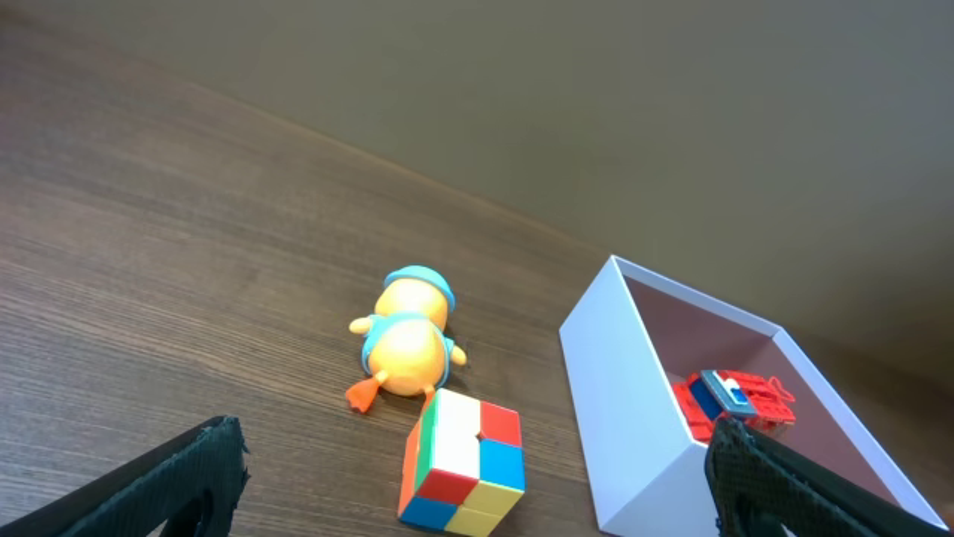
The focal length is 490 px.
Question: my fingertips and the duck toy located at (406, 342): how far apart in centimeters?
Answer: About 20.2 centimetres

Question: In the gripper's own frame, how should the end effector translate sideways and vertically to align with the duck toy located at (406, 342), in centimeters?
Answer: Left 4.3 centimetres, down 9.6 centimetres

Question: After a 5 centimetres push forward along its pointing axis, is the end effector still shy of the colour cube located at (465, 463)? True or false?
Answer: True

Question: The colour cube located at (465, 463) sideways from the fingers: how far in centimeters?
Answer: Left 0.5 centimetres

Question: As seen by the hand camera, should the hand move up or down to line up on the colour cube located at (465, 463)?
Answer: Down

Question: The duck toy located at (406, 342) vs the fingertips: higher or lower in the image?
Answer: Higher

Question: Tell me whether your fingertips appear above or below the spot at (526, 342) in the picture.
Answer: Below

